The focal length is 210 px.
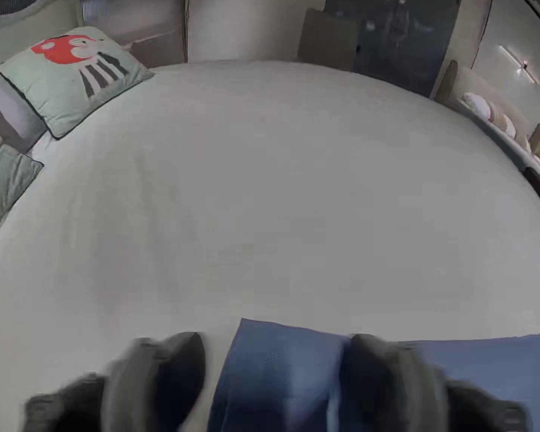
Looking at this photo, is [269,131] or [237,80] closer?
[269,131]

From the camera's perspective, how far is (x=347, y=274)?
143mm

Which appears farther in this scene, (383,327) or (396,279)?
(396,279)

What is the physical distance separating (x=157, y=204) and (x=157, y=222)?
0.02m

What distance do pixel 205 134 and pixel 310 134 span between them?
13.9 cm

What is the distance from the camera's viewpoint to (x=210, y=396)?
0.09 m

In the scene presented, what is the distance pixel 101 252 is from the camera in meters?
0.14

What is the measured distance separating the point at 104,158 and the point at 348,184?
1.050 ft

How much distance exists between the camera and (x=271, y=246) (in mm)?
156

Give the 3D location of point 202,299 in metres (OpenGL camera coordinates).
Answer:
(-0.044, -0.053, -0.126)

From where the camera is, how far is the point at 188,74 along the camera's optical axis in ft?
1.80

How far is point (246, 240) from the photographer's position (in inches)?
6.24

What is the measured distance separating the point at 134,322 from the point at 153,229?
0.256ft

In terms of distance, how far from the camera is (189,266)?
142mm

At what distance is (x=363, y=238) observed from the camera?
0.542 feet

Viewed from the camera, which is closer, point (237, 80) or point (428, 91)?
point (237, 80)

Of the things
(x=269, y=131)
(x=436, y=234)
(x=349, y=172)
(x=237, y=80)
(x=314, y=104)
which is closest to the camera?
(x=436, y=234)

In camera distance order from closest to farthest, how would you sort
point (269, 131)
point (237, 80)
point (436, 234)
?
point (436, 234)
point (269, 131)
point (237, 80)

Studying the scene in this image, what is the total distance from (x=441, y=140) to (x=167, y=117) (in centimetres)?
55.2

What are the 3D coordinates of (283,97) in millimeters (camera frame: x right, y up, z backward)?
(24, 237, -385)

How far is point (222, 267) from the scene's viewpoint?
14.3 centimetres

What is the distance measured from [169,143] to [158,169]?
5.6cm

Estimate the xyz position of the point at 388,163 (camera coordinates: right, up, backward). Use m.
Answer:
(0.156, 0.074, -0.251)
